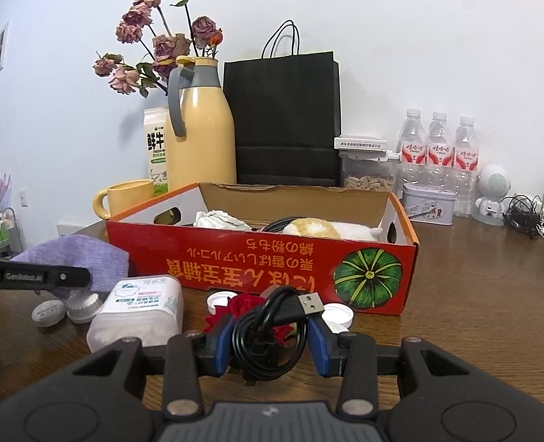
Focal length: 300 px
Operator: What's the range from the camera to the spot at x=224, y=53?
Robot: ~69.1 centimetres.
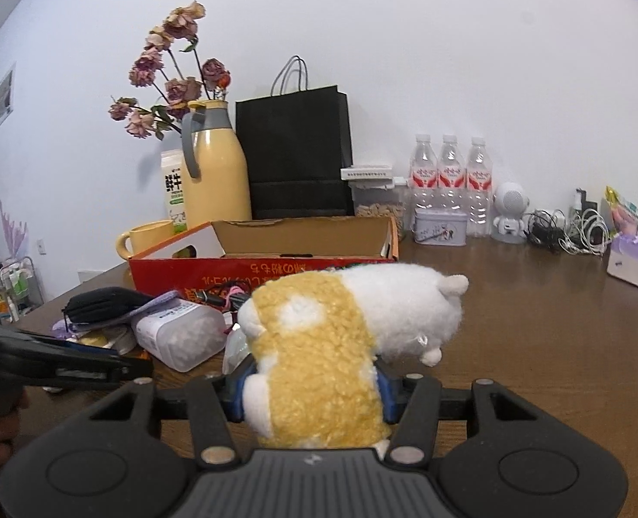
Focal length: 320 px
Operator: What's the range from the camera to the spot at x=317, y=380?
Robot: ~9.6 centimetres.
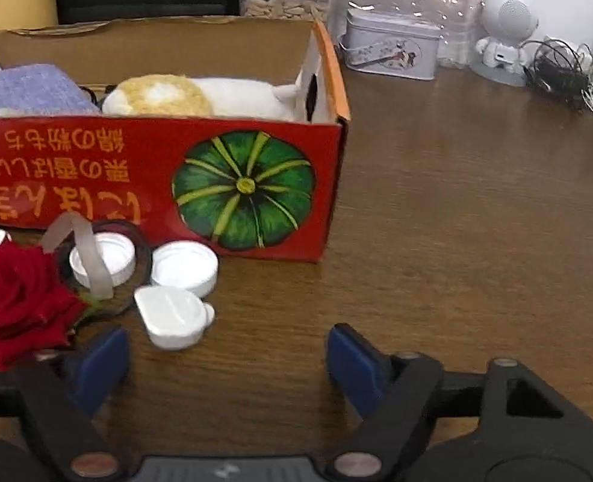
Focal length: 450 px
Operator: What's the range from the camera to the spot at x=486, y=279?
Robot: ~21.3 centimetres.
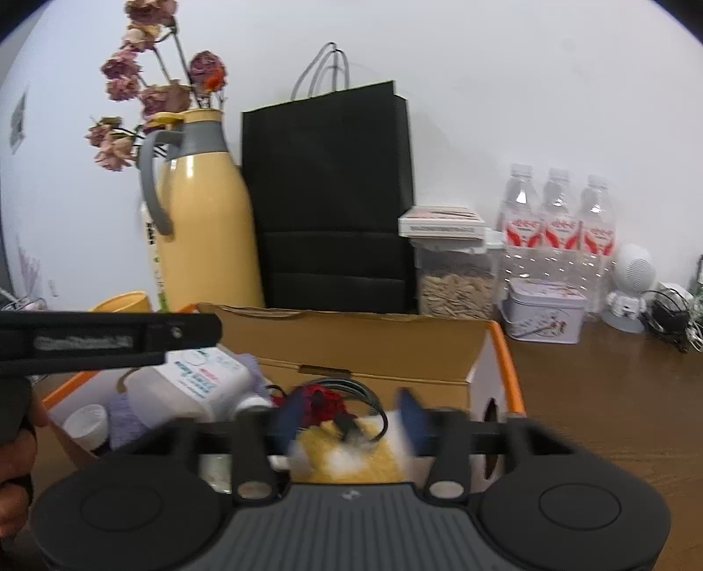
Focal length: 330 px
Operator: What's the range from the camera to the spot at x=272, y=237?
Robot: ~47.2 centimetres.
